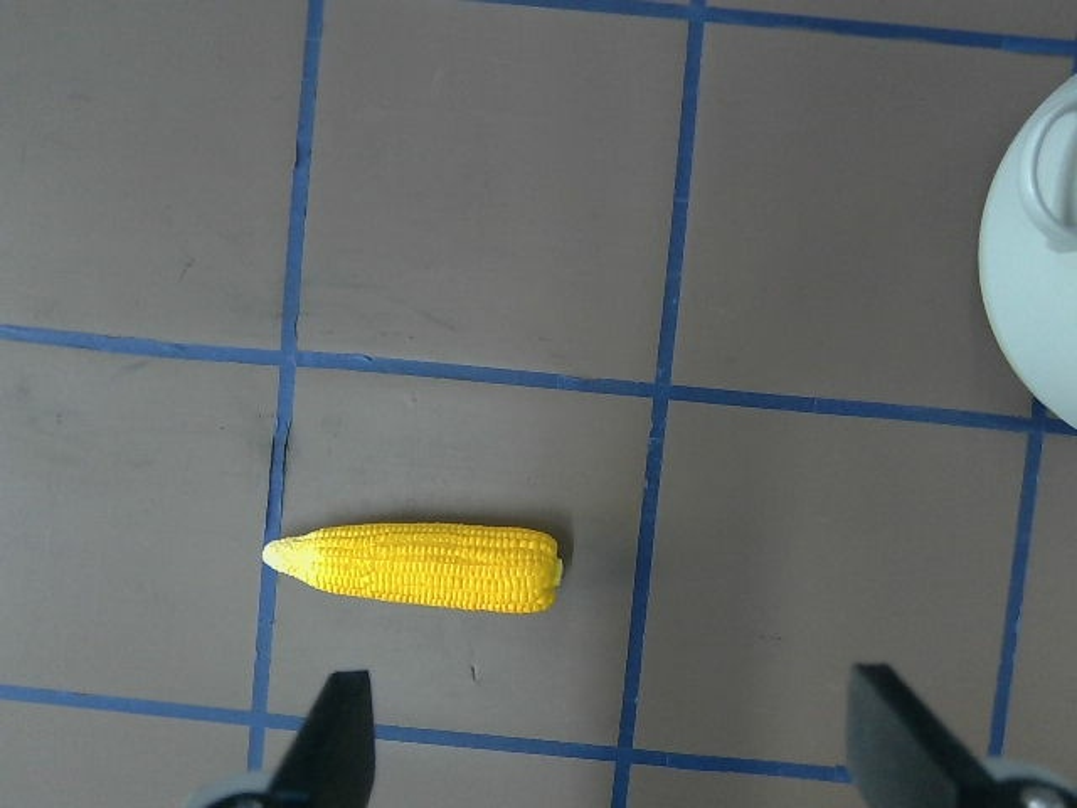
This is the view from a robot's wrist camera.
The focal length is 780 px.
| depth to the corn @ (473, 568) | 46 centimeters |
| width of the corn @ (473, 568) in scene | 5 centimeters |
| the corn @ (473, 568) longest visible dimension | 18 centimeters |
